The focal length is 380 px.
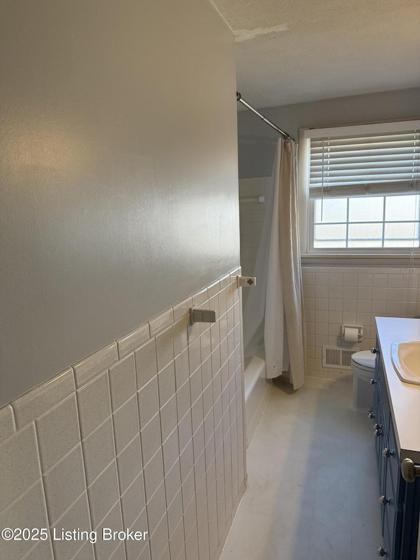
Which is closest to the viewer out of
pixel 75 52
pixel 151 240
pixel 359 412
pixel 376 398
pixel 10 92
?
pixel 10 92

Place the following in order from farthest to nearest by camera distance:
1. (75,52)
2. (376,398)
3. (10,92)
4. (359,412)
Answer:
(359,412) > (376,398) > (75,52) > (10,92)

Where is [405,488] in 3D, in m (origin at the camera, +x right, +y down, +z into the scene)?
(0.57, 0.61, 1.13)

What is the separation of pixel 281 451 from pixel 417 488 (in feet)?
4.46

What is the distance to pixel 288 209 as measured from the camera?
2830 mm

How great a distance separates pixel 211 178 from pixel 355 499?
175 cm

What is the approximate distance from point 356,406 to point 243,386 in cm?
121

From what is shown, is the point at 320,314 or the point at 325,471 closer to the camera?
the point at 325,471

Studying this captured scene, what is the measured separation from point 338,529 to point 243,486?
0.49 m

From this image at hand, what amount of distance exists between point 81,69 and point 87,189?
0.78 ft

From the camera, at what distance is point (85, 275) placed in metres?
0.81

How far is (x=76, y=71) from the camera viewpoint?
2.50 ft

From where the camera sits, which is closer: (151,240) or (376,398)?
(151,240)

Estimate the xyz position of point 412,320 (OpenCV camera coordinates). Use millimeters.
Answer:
(1203, 238, 2281)

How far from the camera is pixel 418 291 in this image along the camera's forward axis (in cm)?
288

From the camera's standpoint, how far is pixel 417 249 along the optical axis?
2.92m

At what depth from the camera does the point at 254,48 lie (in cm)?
203

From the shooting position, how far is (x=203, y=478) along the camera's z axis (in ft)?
4.79

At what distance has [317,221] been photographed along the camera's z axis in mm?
3184

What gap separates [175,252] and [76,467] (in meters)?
0.65

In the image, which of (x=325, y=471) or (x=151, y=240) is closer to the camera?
(x=151, y=240)

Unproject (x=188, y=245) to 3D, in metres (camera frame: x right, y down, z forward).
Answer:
(-0.07, -0.12, 1.30)

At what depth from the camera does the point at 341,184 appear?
305 cm
